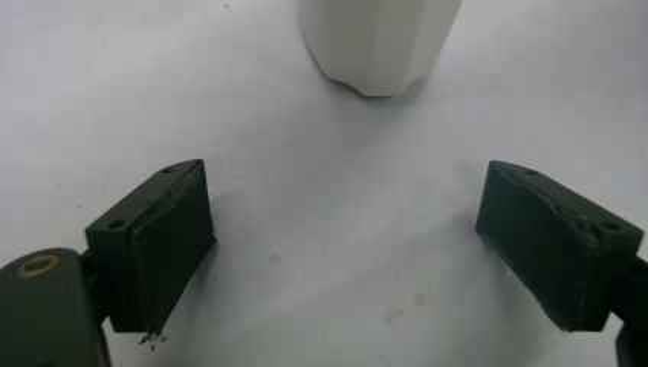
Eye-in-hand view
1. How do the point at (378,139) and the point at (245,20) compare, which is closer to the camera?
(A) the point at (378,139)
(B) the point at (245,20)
(A) the point at (378,139)
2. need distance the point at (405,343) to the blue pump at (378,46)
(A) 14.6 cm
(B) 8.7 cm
(B) 8.7 cm
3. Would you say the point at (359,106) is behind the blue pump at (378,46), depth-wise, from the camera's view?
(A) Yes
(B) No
(A) Yes
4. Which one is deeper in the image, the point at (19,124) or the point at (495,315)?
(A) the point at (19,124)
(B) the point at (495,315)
(A) the point at (19,124)
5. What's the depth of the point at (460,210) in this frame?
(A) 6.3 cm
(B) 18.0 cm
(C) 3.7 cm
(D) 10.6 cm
(D) 10.6 cm
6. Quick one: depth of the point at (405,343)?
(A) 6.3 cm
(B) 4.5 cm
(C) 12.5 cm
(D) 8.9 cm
(D) 8.9 cm
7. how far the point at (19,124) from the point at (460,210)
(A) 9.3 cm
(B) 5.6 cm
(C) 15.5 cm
(C) 15.5 cm
